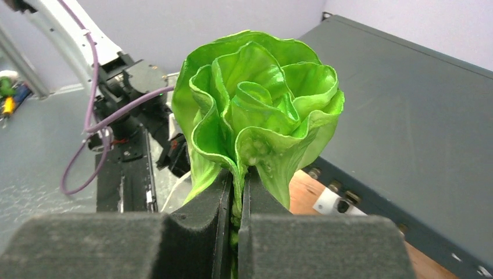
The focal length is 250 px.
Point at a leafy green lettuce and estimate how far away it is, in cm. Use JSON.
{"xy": [257, 103], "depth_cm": 11.4}
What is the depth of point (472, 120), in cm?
28.5
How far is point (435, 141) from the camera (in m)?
0.265
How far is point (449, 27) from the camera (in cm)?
54.3
